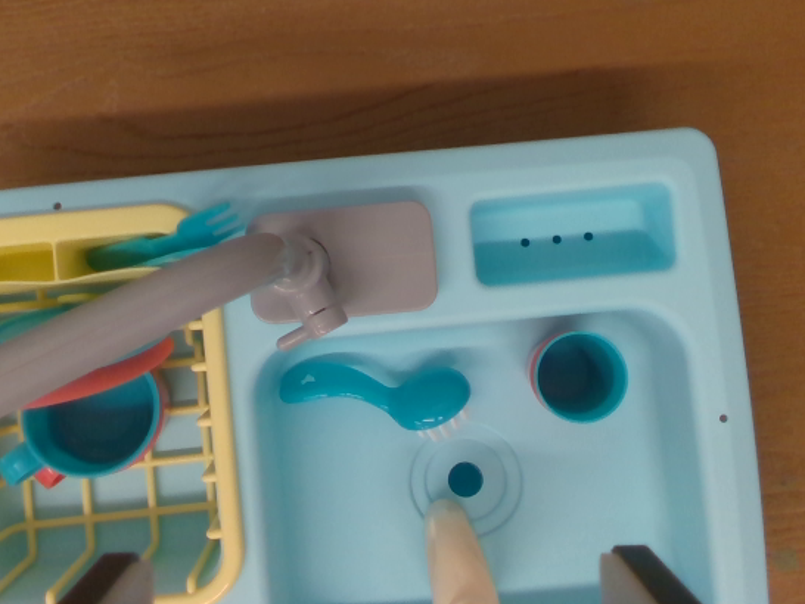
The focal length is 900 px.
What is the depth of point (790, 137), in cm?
51.7
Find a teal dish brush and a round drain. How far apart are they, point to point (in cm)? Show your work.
Teal dish brush: pixel (428, 404), depth ≈ 44.4 cm
Round drain: pixel (471, 467), depth ≈ 47.3 cm
Difference in the image plane ≈ 4.4 cm
Depth difference = 47.3 - 44.4 = 2.9 cm
Straight-line distance = sqrt(difference in the image plane^2 + depth difference^2) = sqrt(4.4^2 + 2.9^2) = 5.3 cm
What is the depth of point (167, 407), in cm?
44.9
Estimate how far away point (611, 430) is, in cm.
47.1
